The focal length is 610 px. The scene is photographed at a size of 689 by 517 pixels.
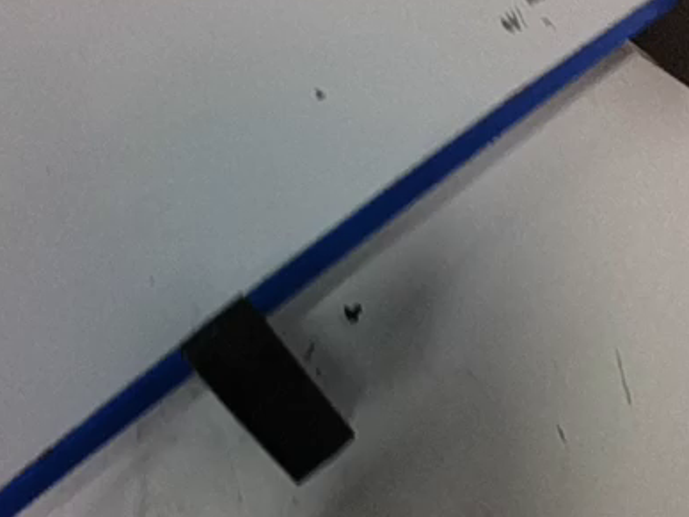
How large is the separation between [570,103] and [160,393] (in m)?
0.133

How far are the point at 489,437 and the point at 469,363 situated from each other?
0.054ft

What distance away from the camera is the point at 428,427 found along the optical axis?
0.115 metres

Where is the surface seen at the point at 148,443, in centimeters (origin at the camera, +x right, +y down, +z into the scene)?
(-4.1, 3.8, 11.7)

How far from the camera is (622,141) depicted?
15.3 centimetres

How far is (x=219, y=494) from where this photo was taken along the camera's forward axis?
0.361ft

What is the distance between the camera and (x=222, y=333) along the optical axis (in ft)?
0.303

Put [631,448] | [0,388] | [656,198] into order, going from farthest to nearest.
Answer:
[656,198] > [631,448] > [0,388]

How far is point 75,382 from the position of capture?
0.093 metres

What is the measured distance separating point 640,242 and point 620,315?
0.072ft

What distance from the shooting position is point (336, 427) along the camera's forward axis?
94mm

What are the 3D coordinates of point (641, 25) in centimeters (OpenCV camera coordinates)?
(8.0, -6.4, 14.2)

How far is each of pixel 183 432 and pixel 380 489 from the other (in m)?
0.042

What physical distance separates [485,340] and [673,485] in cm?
5.0

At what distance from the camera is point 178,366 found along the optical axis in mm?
101

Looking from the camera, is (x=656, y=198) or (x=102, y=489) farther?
(x=656, y=198)

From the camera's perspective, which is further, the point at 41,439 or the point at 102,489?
the point at 102,489

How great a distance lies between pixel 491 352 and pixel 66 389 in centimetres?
8.3

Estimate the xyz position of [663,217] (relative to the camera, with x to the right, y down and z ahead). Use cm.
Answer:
(8.0, -1.1, 13.8)

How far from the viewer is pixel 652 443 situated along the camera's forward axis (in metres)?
0.108

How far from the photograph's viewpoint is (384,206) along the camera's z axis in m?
0.116

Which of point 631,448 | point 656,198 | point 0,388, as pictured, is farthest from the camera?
point 656,198

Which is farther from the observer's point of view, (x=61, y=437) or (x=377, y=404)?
(x=377, y=404)
